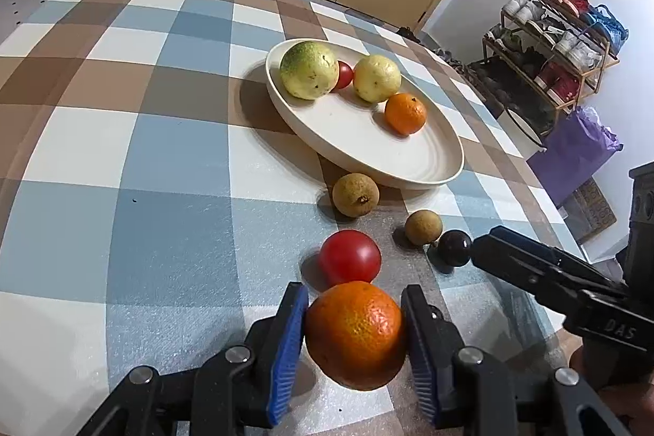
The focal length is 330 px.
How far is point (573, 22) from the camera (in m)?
1.167
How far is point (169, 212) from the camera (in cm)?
15.2
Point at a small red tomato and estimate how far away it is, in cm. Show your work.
Position in the image: (350, 256)
Opposite edges: (318, 259), (380, 253)
Size in the image = √((380 − 318)² + (259 − 253)²) = 62 px
Physical size ≈ 3.2 cm
Depth = focal length × physical size / size in the image = 330 × 3.2 / 62 = 17.0 cm
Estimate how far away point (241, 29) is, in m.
0.311
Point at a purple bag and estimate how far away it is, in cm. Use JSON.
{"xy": [577, 143], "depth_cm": 117.4}
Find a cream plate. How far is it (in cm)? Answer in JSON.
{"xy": [347, 129], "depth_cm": 27.2}
